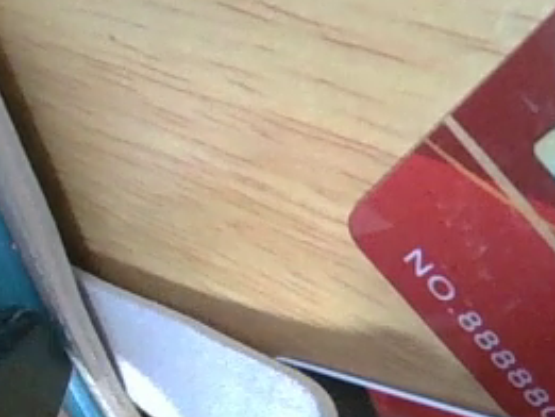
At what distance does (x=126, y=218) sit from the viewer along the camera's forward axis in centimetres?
10.7

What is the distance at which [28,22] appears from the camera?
3.84 inches

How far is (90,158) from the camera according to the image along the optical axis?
10.5 centimetres

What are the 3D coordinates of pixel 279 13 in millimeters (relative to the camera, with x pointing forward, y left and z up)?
(69, 0, 16)

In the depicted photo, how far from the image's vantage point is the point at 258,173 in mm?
83

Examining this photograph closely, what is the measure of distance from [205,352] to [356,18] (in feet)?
0.18

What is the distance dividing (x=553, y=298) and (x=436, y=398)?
0.02 metres

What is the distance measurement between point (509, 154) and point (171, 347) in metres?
0.07

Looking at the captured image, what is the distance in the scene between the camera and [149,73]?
87 mm

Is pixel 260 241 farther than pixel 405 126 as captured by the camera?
Yes

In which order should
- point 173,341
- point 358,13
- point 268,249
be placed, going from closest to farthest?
point 358,13 < point 268,249 < point 173,341

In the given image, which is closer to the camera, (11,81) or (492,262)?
(492,262)

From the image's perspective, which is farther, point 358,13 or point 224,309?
point 224,309

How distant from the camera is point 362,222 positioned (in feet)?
0.25

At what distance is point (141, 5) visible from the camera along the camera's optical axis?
81mm

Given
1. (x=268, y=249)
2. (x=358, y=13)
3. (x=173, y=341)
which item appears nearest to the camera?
(x=358, y=13)

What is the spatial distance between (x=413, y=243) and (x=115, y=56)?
0.124 feet

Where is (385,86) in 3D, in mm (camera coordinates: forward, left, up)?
(65, -8, 9)

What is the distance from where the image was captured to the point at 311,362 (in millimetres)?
96

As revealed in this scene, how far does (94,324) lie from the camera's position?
0.12 meters

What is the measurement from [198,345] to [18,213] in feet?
0.10

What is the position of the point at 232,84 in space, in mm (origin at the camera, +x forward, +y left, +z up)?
(78, 4, 11)
